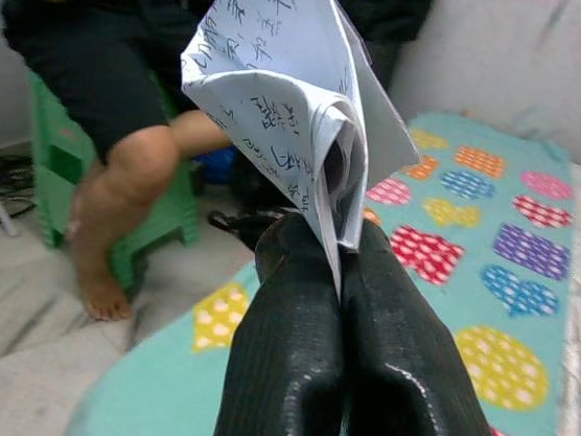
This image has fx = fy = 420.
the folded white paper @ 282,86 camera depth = 8.5 centimeters
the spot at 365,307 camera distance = 6.3 centimeters
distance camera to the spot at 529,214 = 91.6 centimeters
